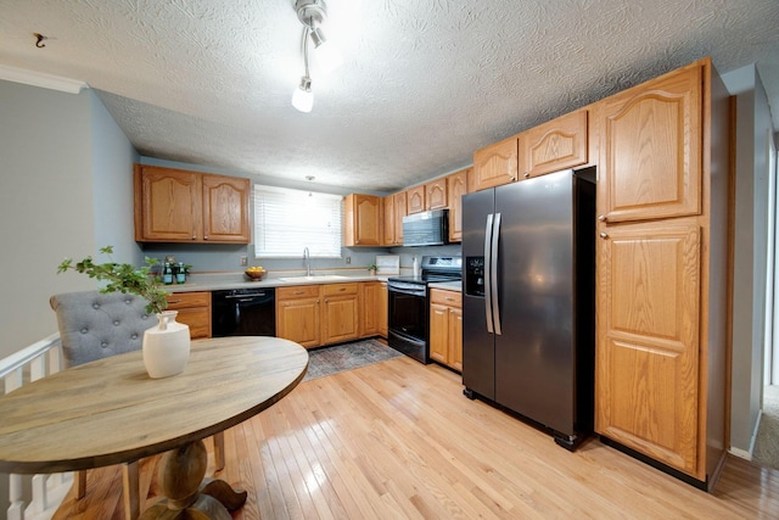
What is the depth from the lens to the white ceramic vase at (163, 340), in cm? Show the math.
Edges: (166, 310), (166, 377)
Physical size across the line of sight ≈ 25.3 cm
Apparent size = 377 − 310 = 67 px
Focal length ≈ 280 px
Depth = focal length × physical size ÷ apparent size = 280 × 25.3 ÷ 67 = 105.7 cm
